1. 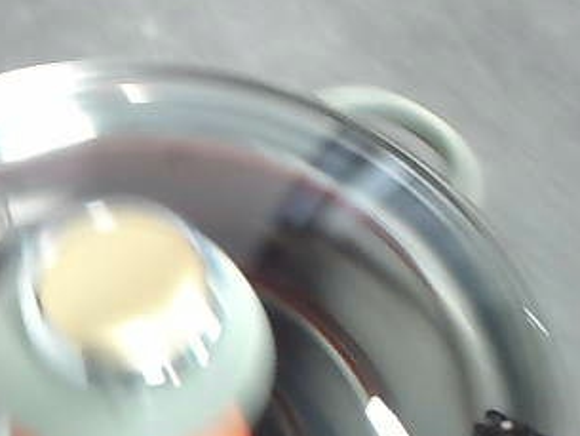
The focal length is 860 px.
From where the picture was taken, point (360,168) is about 0.30 metres away.
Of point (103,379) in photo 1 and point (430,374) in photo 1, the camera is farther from point (430,374) in photo 1.
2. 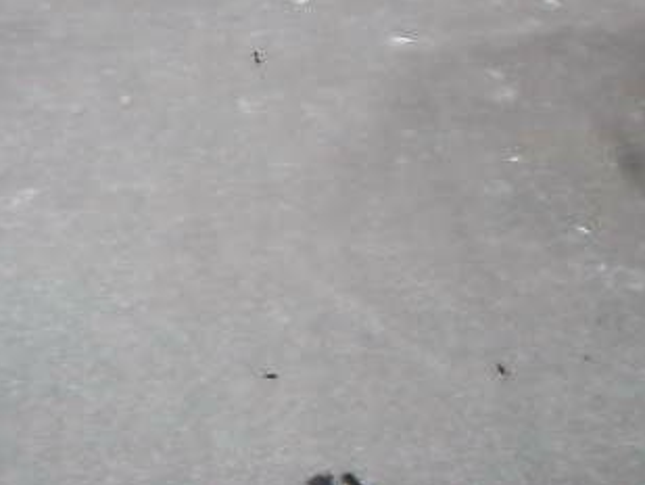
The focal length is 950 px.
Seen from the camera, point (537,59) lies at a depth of 0.49 metres.
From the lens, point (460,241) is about 0.36 metres away.
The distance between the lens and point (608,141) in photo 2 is 0.42 metres.
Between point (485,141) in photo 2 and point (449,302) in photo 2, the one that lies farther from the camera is point (485,141) in photo 2.
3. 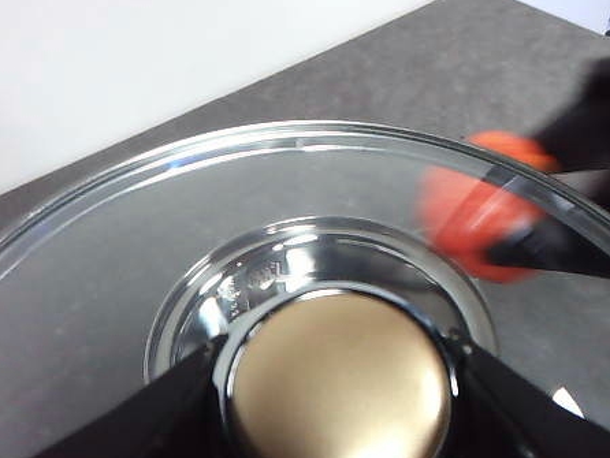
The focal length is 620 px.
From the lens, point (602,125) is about 0.28 metres away.
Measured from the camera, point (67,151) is 0.80 metres away.
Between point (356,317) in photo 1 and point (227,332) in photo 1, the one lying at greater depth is point (356,317) in photo 1.
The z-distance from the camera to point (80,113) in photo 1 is 0.30 metres.
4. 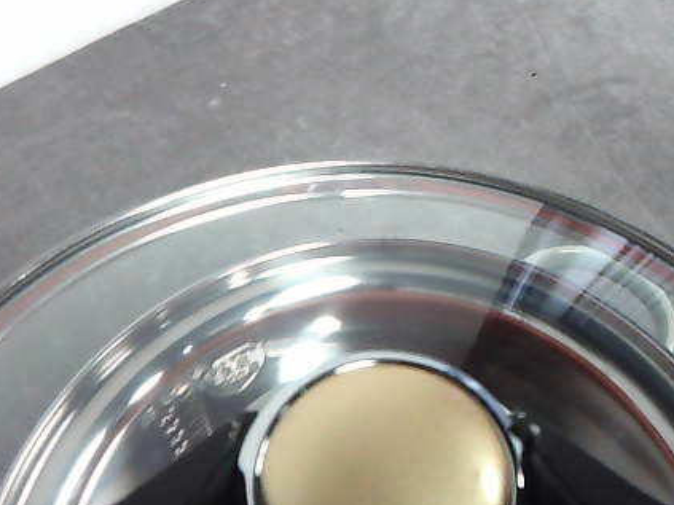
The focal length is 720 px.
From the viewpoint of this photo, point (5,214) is 0.51 metres away.
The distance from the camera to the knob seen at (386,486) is 0.10 metres.
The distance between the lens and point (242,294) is 0.18 metres.
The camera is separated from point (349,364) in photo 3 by 0.10 metres.
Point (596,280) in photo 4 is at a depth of 0.17 metres.
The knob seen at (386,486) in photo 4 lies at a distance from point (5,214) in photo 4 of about 0.47 metres.
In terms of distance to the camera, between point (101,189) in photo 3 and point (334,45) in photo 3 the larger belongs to point (334,45) in photo 3.
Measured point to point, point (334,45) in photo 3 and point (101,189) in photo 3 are 0.83 metres apart.
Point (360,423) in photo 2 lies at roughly 0.28 metres from the camera.
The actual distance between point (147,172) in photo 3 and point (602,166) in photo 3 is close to 0.20 metres.
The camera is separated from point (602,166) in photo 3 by 0.28 metres.
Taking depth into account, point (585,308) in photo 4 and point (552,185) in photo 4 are 0.35 metres apart.
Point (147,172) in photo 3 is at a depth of 0.24 metres.
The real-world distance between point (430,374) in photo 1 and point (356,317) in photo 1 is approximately 0.04 metres.
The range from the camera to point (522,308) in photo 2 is 0.32 metres.
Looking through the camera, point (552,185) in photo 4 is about 0.51 metres away.
